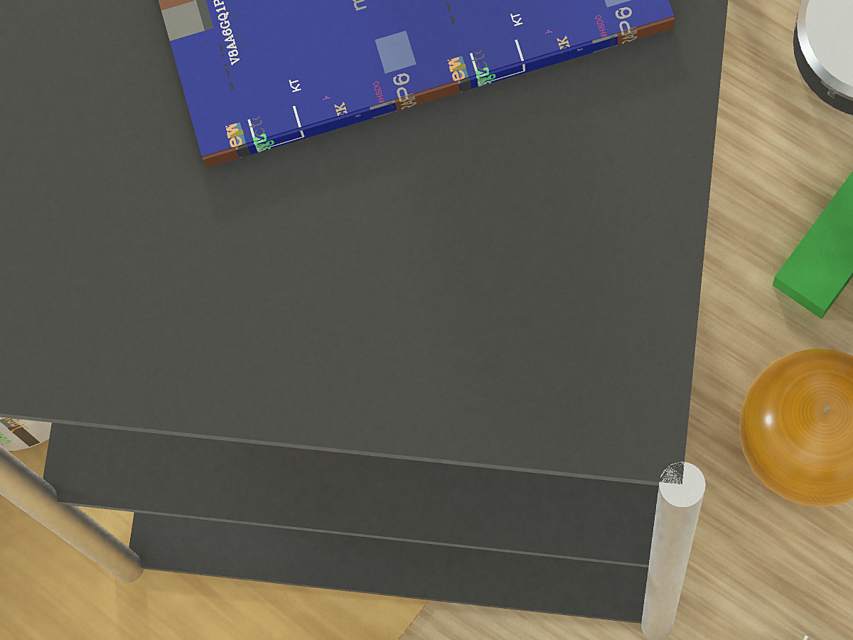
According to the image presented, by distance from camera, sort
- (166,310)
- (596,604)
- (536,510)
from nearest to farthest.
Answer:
(166,310), (536,510), (596,604)

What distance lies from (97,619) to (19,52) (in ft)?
1.424

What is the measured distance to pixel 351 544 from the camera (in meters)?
1.230

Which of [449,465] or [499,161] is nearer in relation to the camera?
[499,161]

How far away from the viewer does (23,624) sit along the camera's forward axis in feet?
4.066

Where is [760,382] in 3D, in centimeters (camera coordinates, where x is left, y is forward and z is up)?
(-16.7, 119.0, -3.1)

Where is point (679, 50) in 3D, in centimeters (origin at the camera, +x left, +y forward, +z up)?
(-9.2, 86.8, 9.8)

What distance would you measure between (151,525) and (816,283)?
0.367 meters

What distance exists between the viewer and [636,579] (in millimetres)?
1215

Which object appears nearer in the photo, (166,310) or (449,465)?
(166,310)

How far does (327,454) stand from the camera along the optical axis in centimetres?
104.2

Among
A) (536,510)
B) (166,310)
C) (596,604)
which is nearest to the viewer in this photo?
(166,310)

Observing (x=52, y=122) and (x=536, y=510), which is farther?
(x=536, y=510)

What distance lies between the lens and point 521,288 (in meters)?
0.850

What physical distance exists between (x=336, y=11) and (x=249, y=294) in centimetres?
10.8

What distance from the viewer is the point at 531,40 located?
2.828 ft

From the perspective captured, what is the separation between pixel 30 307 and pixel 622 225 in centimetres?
21.5

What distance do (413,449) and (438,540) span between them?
0.645 feet

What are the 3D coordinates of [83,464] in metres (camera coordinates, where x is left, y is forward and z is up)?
(0.150, 1.048, -0.063)

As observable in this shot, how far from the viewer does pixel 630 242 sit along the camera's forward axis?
2.793 ft

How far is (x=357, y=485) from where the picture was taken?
1037mm

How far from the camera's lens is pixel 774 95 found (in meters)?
1.283

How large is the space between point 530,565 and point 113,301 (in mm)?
419
